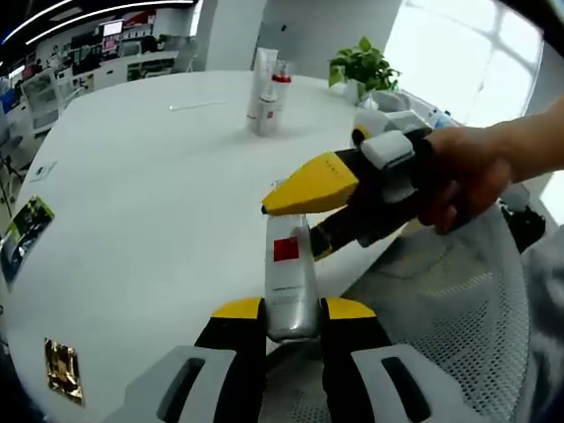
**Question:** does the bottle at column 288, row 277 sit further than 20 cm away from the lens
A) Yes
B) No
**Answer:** B

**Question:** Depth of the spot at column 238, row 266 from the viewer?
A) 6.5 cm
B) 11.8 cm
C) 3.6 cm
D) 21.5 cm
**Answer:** D

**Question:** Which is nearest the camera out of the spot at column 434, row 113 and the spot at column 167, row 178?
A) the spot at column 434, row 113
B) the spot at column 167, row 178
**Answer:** B

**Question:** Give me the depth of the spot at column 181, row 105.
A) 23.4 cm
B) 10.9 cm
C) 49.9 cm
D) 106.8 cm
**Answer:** C

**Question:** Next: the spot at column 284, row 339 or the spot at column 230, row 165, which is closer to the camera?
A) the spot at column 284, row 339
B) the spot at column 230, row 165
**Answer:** A

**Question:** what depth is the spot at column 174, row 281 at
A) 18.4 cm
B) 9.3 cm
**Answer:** A

